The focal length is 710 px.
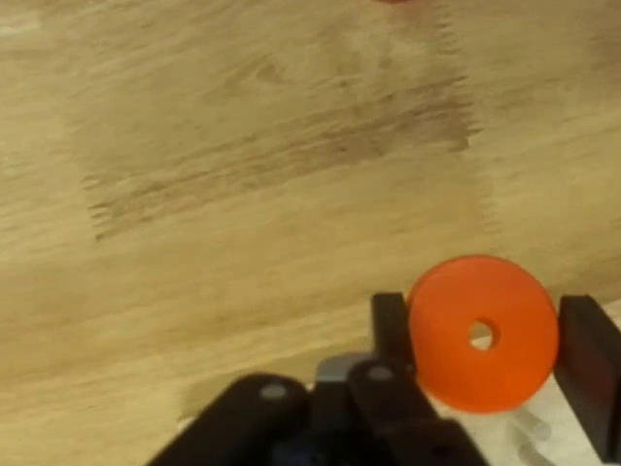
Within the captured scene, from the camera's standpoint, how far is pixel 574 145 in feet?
0.809

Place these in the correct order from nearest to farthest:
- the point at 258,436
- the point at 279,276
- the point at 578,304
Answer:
1. the point at 258,436
2. the point at 578,304
3. the point at 279,276

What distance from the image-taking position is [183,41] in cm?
24.9

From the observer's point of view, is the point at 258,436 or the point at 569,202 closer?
the point at 258,436

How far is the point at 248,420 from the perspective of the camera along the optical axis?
0.110 m

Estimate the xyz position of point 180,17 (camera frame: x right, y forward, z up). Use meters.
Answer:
(-0.044, 0.249, 0.073)

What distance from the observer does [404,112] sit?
247 millimetres

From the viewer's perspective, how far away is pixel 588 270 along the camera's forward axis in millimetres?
244

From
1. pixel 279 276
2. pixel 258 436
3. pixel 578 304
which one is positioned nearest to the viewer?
pixel 258 436

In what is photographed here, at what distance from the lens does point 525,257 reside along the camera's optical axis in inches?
9.61

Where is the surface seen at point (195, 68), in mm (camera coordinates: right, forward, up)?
(-39, 248, 56)

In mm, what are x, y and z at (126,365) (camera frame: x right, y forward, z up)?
(-61, 241, -44)

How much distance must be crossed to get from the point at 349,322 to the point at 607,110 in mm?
118

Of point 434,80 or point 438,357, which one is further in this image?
point 434,80

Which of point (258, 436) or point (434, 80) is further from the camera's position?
point (434, 80)

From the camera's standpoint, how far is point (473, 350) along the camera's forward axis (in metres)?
0.162

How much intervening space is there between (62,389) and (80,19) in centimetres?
12.4

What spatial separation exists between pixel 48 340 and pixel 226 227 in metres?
0.070

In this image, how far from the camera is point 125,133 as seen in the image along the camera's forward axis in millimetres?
247

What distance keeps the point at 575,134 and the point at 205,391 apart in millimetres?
156

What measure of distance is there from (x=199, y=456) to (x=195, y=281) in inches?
5.67

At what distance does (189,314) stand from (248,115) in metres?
0.071

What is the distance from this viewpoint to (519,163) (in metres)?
0.246
